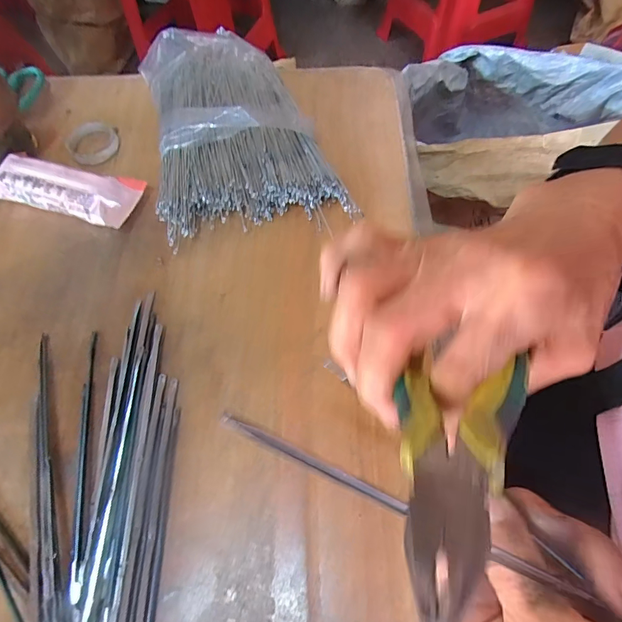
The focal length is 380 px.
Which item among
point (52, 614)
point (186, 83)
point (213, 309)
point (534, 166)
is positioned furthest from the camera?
point (534, 166)

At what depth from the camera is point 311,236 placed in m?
0.313

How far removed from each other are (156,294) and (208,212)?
0.261 feet

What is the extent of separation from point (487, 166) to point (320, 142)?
200 millimetres

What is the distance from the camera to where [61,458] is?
23.9 cm

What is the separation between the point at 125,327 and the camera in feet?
0.913

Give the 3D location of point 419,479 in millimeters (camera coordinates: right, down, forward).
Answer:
(35, 54, 122)

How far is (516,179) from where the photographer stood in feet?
1.357

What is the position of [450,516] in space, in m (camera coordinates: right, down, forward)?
(0.040, 0.059, 0.109)

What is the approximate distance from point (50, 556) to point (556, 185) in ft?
1.126

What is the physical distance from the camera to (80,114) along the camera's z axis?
387 millimetres

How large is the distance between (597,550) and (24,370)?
342 mm

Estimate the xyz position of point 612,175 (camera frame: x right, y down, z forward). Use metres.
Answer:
(0.154, -0.069, 0.194)

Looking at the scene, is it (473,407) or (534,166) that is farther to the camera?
(534,166)

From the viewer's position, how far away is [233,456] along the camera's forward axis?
23.8 centimetres

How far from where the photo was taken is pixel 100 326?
279 mm

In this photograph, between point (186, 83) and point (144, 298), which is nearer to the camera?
point (144, 298)

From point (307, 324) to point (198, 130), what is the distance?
189 mm

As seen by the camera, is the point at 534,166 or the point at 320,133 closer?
the point at 320,133

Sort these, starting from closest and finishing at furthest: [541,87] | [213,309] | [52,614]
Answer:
1. [52,614]
2. [213,309]
3. [541,87]

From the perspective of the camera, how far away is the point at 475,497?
112mm

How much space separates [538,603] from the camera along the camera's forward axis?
0.456ft

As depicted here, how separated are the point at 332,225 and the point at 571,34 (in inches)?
68.61
